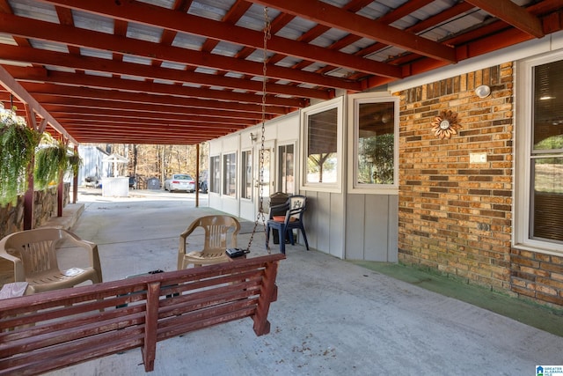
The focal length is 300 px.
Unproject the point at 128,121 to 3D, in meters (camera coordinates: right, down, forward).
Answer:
(-3.70, -1.62, 7.33)

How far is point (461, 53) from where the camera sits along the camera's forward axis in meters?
3.36

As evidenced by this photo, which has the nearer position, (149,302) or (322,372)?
(149,302)

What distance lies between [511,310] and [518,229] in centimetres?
83

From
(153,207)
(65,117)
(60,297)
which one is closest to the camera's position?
(60,297)

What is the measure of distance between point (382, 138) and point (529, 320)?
2829mm

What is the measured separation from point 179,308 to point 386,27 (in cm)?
289

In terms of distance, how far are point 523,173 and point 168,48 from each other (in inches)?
158

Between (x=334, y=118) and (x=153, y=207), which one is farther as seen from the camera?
(x=153, y=207)

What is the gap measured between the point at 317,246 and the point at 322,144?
1810mm

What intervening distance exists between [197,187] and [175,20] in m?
9.49

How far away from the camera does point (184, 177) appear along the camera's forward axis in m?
20.4

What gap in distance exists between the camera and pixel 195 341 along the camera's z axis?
2.40m

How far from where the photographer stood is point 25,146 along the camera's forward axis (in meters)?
3.12

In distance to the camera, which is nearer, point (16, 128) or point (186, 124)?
point (16, 128)

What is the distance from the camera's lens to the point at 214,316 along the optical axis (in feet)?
6.42

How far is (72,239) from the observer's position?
2.91 meters

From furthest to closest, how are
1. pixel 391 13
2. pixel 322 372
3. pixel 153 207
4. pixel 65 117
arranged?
1. pixel 153 207
2. pixel 65 117
3. pixel 391 13
4. pixel 322 372

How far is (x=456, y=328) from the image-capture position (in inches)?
103

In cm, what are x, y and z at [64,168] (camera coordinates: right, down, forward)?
(-345, -31, 481)

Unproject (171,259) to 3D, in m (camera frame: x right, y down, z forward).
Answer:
(-1.67, 1.08, 4.60)

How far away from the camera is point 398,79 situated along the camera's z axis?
4195mm

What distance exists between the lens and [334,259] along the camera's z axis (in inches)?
188
